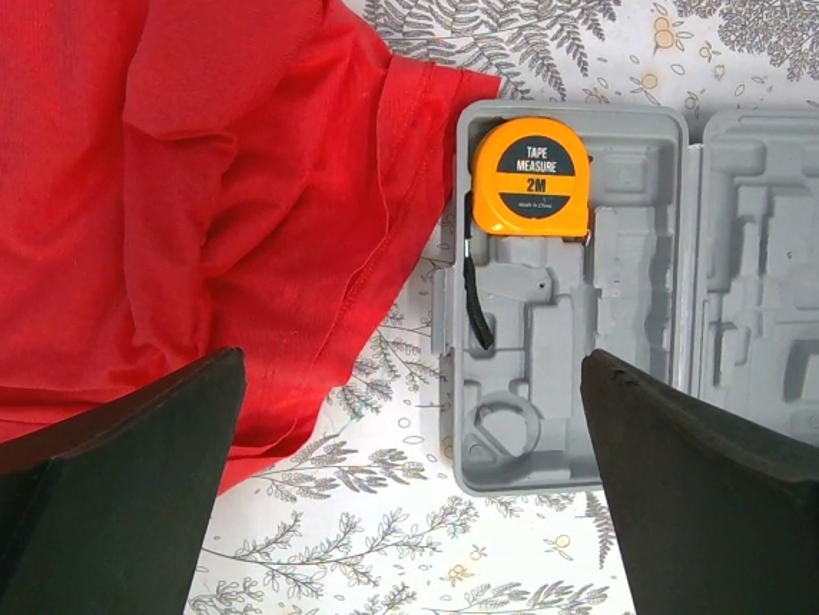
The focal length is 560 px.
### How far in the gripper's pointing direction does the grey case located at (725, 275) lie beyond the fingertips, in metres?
~0.117 m

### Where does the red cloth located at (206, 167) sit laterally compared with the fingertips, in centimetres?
9.4 cm to the left

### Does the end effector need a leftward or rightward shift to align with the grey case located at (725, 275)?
right

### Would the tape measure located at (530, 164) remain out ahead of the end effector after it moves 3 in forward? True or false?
true

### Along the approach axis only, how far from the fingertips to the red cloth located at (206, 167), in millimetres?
~121 mm

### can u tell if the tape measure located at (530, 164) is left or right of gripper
right

